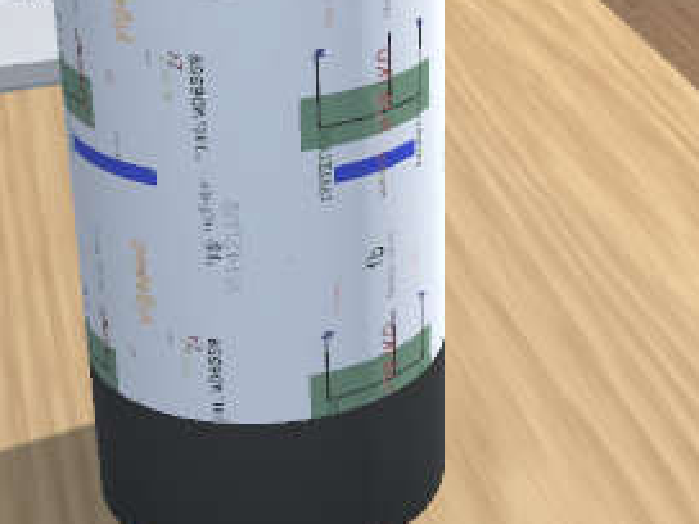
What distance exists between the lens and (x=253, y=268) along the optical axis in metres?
0.41

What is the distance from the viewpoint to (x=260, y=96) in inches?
15.42

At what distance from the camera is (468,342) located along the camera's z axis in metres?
0.54

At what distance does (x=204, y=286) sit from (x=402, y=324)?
4.9 cm

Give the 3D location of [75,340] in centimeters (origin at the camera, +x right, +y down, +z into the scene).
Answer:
(-7.9, 2.3, 54.7)

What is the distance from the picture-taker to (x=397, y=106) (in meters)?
0.41

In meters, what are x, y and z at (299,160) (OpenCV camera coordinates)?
(-0.011, -0.022, 0.400)

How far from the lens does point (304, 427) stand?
1.410 feet

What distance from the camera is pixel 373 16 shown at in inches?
15.51

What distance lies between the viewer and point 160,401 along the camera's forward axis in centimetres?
43.3

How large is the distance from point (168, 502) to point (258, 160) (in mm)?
94

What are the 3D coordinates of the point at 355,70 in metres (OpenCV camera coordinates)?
(0.001, -0.040, 0.396)

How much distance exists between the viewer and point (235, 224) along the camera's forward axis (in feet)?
1.33

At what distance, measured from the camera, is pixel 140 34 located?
1.283 ft
